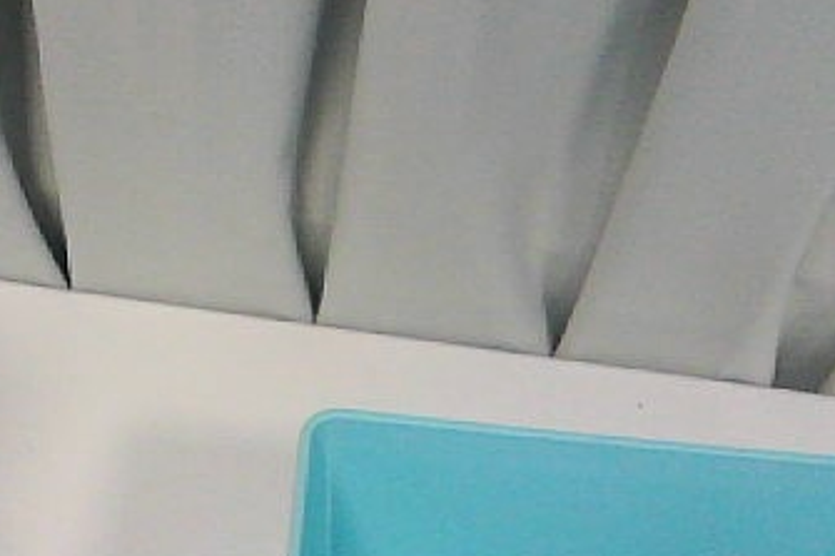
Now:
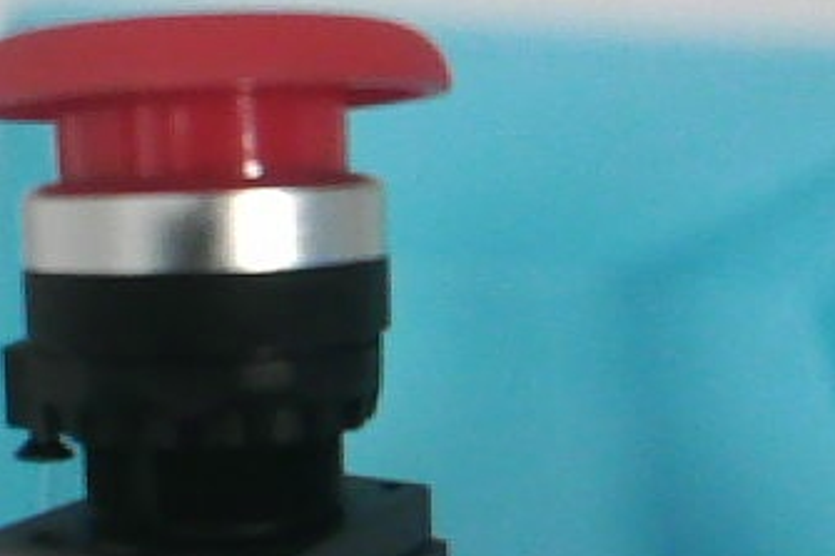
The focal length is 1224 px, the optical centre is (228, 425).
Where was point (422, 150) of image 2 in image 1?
[577, 525]
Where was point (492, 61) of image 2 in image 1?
[626, 470]
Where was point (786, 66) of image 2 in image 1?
[826, 482]
